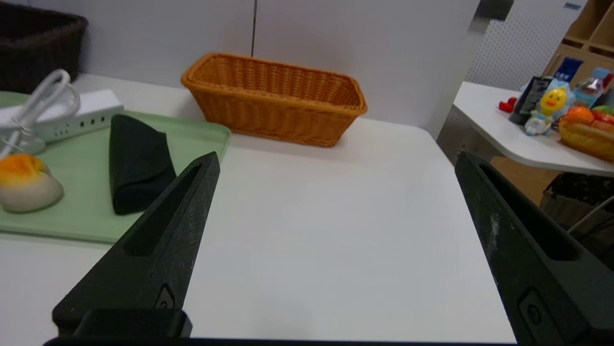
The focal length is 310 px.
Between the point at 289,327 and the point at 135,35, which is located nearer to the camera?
the point at 289,327

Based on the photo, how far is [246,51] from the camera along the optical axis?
0.61m

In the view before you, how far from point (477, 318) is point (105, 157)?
0.48 m

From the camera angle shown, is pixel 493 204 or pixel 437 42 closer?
pixel 493 204

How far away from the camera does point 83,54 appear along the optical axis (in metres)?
0.61

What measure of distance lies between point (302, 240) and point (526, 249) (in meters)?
0.29

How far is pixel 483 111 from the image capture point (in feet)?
2.97

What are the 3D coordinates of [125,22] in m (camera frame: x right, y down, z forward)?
(-0.345, -0.286, 0.579)

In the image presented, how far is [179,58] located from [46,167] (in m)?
0.36

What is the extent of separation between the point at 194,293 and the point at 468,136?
91.7 cm

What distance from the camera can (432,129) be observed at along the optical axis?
72.6 centimetres

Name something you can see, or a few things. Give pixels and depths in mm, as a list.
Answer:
- pouch (136,160): 356 mm
- tray (86,192): 352 mm

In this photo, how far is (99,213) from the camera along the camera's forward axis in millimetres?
331

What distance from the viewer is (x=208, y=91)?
1.487 feet

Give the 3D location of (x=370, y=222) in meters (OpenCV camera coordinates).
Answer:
(0.079, 0.061, 0.403)

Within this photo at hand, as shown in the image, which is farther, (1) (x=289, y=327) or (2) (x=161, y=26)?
(2) (x=161, y=26)

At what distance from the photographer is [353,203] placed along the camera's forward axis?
430mm

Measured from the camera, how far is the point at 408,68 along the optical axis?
2.072ft
